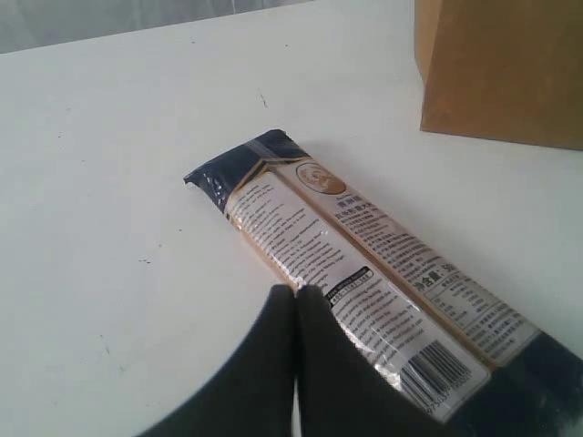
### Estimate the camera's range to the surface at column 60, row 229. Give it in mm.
352 millimetres

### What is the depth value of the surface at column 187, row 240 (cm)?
33.2 centimetres

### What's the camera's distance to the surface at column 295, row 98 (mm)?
487 millimetres

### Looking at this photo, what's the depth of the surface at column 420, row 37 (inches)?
18.2 inches

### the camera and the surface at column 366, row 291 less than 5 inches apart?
no

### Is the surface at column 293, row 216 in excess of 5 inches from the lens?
yes

